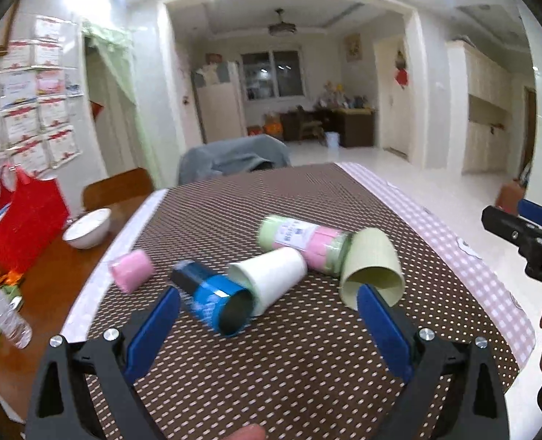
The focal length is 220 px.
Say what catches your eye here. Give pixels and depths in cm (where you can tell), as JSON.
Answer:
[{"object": "brown dotted tablecloth", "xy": [302, 363], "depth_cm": 20.8}, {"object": "pale green cup", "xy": [371, 268]}, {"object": "red bag", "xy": [29, 217]}, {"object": "white bowl", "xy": [87, 228]}, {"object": "spray bottle", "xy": [3, 312]}, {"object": "white cup", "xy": [269, 276], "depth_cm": 26.0}]

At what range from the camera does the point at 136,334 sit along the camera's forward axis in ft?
0.217

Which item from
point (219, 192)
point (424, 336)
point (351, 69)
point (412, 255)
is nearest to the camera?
point (424, 336)

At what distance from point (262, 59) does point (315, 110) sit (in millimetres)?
1635

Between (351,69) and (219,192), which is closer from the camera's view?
(219,192)

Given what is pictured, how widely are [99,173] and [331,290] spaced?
5.294 ft

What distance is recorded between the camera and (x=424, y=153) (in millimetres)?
2496

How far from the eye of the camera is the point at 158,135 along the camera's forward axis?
2.017m

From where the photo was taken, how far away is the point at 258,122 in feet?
15.294

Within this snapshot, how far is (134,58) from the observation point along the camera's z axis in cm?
154.2

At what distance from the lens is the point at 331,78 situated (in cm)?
420.5

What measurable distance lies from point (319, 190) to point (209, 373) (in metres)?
0.495

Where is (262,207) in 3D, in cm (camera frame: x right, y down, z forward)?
(-1.9, -3.1, 53.7)

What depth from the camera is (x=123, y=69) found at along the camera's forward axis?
1.375 meters

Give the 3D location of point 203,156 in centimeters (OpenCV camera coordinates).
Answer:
(-30.2, -28.7, 95.4)

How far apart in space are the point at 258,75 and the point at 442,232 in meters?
4.968

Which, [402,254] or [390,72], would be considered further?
[390,72]

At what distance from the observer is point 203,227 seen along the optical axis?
1.588 feet
